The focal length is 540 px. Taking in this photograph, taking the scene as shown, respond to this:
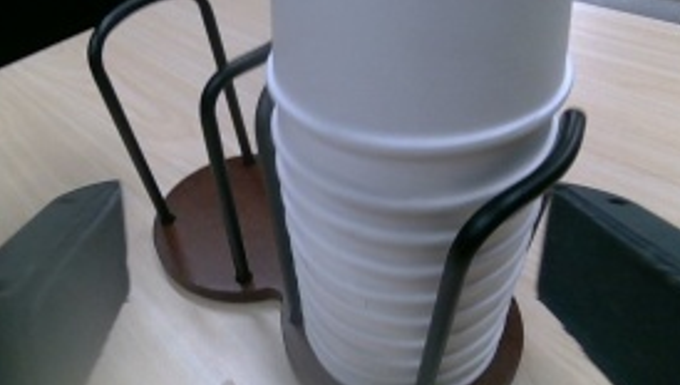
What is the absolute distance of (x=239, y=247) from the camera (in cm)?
25.1

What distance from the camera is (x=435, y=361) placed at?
18.6cm

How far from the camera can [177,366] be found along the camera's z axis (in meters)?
0.248

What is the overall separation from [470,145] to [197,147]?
272mm

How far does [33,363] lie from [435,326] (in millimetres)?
130

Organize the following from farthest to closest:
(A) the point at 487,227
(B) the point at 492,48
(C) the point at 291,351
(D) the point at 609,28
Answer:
1. (D) the point at 609,28
2. (C) the point at 291,351
3. (A) the point at 487,227
4. (B) the point at 492,48

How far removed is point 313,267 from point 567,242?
0.346ft

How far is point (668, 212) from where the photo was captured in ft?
1.019

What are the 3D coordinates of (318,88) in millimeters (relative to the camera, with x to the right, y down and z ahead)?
(-6, -26, 134)

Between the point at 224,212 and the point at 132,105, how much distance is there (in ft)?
0.745

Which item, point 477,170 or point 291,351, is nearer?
point 477,170

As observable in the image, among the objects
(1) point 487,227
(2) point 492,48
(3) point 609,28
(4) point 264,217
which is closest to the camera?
(2) point 492,48

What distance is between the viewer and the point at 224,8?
1.760 ft

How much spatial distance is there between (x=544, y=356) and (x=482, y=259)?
0.109 meters

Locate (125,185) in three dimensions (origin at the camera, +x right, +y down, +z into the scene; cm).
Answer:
(-14.2, -0.5, 34.4)

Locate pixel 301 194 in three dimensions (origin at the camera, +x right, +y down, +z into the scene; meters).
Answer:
(-0.012, 0.001, 0.164)

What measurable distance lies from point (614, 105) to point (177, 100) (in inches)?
12.42

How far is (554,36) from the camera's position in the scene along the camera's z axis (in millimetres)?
129

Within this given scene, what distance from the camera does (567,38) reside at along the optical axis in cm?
13.6

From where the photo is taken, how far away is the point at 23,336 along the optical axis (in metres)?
0.061

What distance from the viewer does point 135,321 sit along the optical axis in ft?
0.875

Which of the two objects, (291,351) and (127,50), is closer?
(291,351)

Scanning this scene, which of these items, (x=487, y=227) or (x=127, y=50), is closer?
(x=487, y=227)
